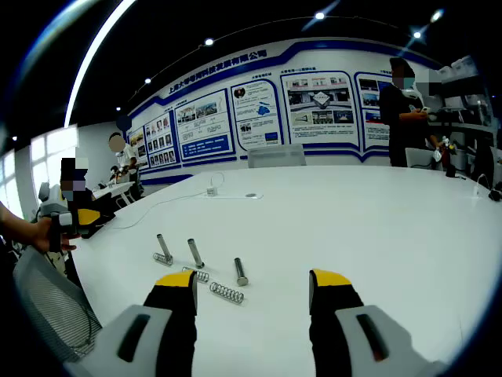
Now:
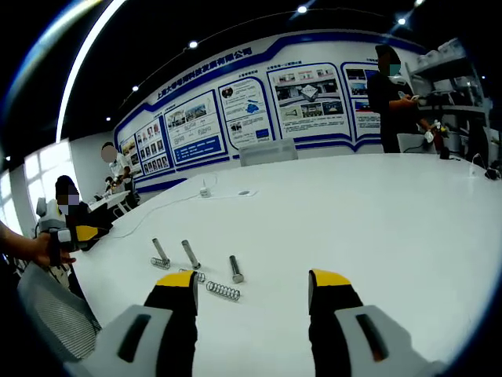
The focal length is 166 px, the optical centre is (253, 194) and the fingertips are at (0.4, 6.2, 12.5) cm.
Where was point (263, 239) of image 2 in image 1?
[269, 243]
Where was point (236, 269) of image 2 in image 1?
[241, 272]
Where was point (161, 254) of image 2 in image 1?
[164, 250]
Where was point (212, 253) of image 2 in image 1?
[216, 253]
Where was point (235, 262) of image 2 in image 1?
[240, 264]
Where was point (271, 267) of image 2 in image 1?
[275, 272]
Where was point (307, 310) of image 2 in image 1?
[308, 310]
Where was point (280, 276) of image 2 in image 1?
[284, 281]
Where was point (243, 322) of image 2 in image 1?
[245, 325]
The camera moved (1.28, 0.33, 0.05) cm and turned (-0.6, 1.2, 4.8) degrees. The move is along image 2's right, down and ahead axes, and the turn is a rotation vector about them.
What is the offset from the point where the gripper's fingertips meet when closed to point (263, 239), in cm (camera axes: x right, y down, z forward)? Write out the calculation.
Match in image 1: (269, 243)
Lens distortion: small
Corrected for the turn = (269, 243) rotated by (0.6, -1.2, -4.8) degrees = (269, 240)
Shift in x = 269 - 263 = 6 px, too small to triangulate
Estimated depth ~ 32.1 cm
Right of the camera ~ 2.0 cm
Down from the camera ~ 8.9 cm
From the fingertips = (right, down, depth) - fingertips = (2.0, 8.9, 32.1) - (0.4, 6.2, 12.5) = (1.6, 2.7, 19.6) cm
Between the fingers? no
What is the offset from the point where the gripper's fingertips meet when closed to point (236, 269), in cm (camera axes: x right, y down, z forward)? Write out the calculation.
Match in image 1: (241, 272)
Lens distortion: small
Corrected for the turn = (241, 272) rotated by (0.6, -1.2, -4.8) degrees = (244, 271)
Shift in x = 244 - 236 = 8 px, too small to triangulate
Estimated depth ~ 23.3 cm
Right of the camera ~ -2.6 cm
Down from the camera ~ 11.4 cm
From the fingertips = (right, down, depth) - fingertips = (-2.6, 11.4, 23.3) - (0.4, 6.2, 12.5) = (-3.0, 5.2, 10.8) cm
Between the fingers? no
